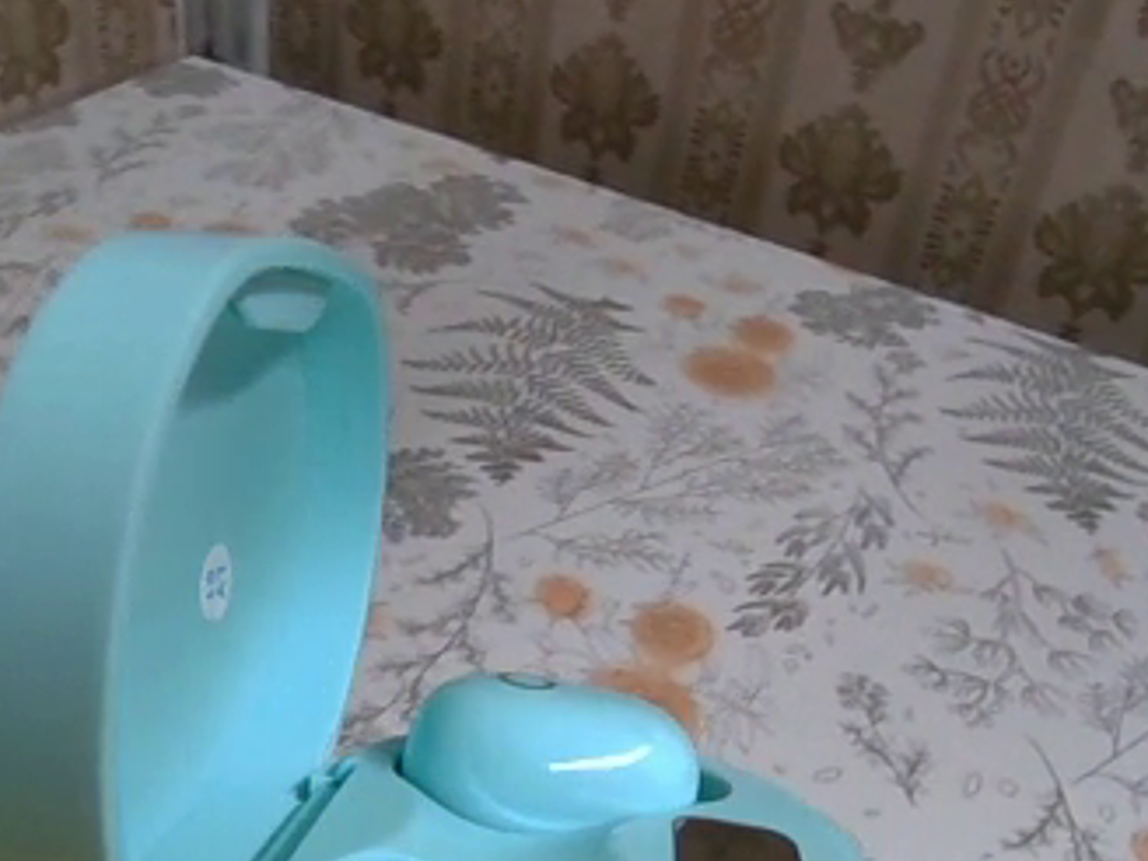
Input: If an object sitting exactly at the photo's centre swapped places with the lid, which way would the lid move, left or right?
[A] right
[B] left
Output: A
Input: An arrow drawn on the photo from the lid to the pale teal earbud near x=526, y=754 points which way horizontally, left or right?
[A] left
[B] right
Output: B
